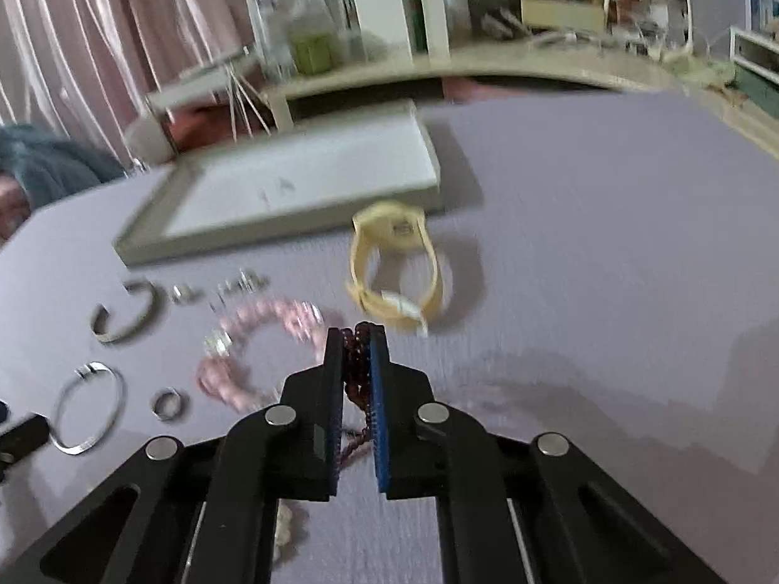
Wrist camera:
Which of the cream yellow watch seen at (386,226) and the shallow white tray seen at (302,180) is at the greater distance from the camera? shallow white tray
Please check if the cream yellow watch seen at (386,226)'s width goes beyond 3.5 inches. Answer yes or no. No.
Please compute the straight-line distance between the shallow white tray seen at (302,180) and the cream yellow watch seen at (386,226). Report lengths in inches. 6.3
